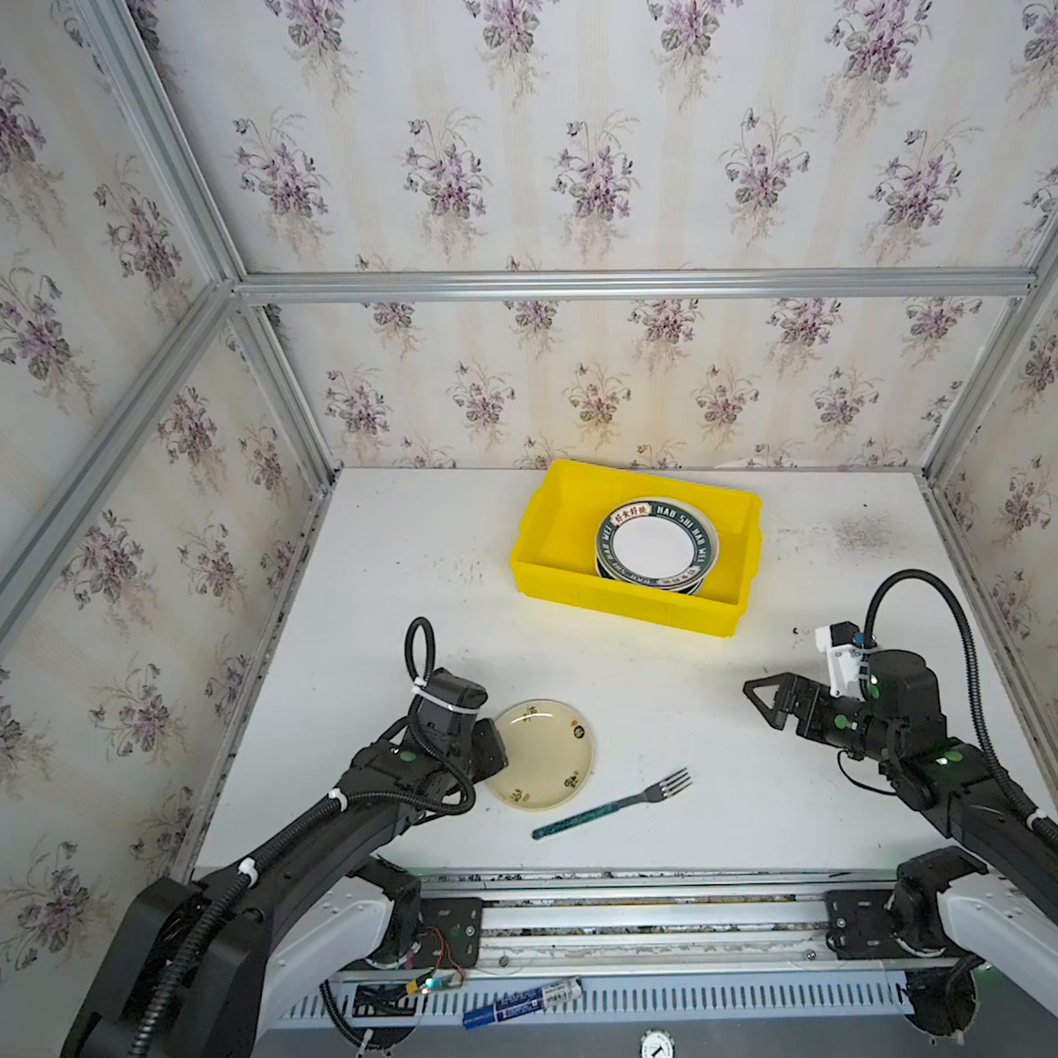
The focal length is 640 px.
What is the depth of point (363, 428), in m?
1.207
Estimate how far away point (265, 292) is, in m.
0.962
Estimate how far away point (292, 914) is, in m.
0.467
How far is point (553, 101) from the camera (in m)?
0.854
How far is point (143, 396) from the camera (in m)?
0.764
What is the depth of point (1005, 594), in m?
1.098
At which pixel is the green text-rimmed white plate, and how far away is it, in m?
(672, 545), 1.051 m
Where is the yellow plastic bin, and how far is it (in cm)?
(553, 557), 111.9 cm
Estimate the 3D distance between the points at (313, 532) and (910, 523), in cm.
110.0
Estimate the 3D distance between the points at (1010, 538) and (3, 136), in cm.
139.5
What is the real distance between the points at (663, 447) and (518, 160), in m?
0.555
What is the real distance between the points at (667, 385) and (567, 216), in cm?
33.5
